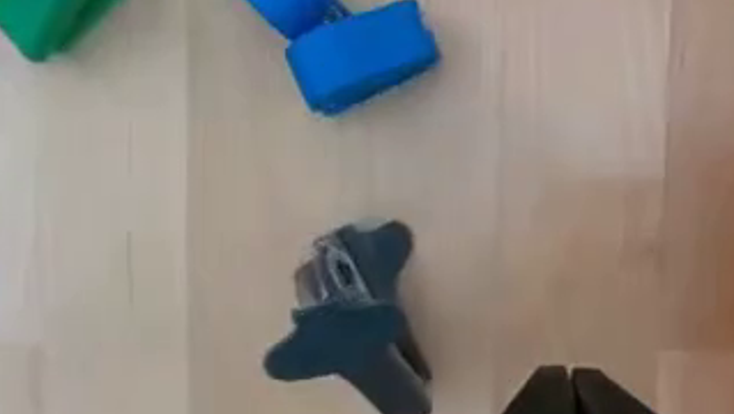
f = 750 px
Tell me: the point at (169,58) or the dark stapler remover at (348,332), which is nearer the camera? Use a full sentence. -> Between the point at (169,58) and the dark stapler remover at (348,332), the lens is nearest to the dark stapler remover at (348,332).
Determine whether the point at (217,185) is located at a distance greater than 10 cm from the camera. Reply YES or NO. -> YES
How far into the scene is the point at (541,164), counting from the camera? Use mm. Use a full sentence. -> From where the picture was taken, the point at (541,164) is about 209 mm away.
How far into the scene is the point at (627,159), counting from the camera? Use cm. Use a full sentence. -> The camera is separated from the point at (627,159) by 20.3 cm.
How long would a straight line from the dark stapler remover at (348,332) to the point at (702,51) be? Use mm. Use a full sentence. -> The distance from the dark stapler remover at (348,332) to the point at (702,51) is 123 mm.
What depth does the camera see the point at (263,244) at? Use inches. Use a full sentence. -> From where the picture was taken, the point at (263,244) is about 9.0 in away.
